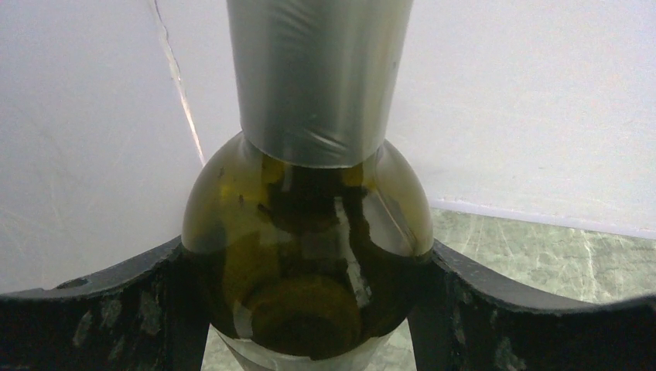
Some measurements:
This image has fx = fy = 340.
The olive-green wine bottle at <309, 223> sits 0.069 meters from the gripper's fingertips.
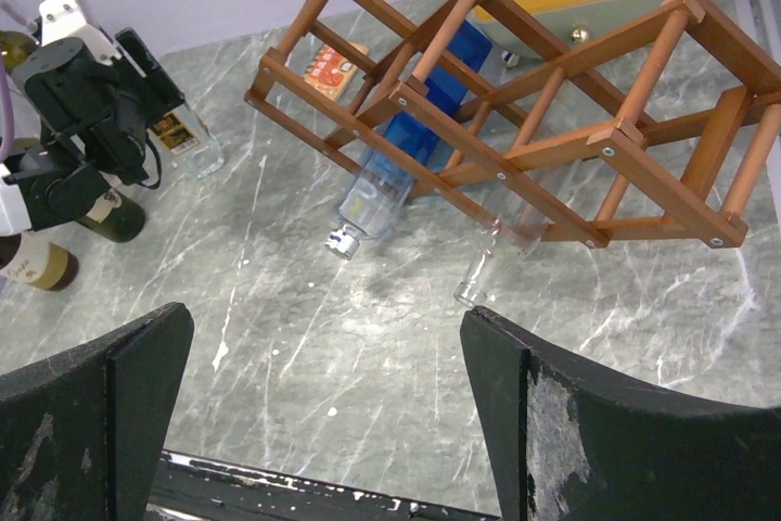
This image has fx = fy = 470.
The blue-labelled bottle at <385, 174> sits 0.385 meters from the gripper's fingertips.
